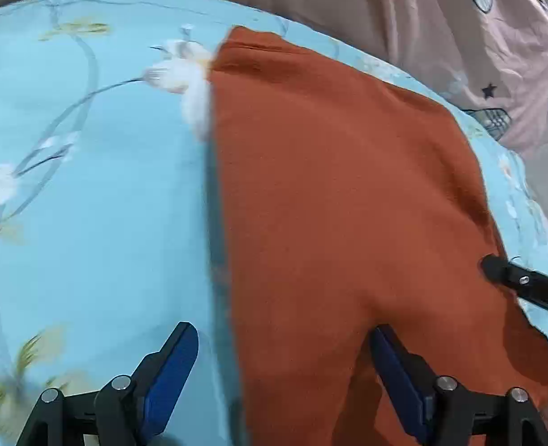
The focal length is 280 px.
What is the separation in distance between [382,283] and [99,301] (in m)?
0.14

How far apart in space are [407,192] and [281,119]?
0.09 m

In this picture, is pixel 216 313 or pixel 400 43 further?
pixel 400 43

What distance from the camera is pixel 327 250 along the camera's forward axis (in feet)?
0.43

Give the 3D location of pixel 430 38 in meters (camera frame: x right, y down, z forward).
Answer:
(0.240, -0.304, 0.320)

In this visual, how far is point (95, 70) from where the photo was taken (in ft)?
0.47

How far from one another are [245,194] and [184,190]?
1.37 inches

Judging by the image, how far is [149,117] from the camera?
15.3 cm

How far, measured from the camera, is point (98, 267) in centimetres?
11.0

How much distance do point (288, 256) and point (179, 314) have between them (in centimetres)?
5.6

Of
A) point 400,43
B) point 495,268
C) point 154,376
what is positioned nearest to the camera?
point 154,376

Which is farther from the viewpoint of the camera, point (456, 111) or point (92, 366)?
point (456, 111)

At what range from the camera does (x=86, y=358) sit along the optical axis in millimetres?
90

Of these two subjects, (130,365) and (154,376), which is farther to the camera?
(130,365)

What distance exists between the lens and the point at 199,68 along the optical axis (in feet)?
0.62

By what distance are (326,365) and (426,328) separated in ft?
0.21

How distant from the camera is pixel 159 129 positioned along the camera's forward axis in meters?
0.15

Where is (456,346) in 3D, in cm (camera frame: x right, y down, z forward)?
(11.0, 7.1, 12.9)

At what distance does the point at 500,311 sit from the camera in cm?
15.6

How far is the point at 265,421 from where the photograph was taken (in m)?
0.09

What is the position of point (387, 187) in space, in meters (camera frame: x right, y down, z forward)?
(0.069, -0.023, 0.161)

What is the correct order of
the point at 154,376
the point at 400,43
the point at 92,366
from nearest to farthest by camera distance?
the point at 154,376, the point at 92,366, the point at 400,43

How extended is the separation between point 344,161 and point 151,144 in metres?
0.11
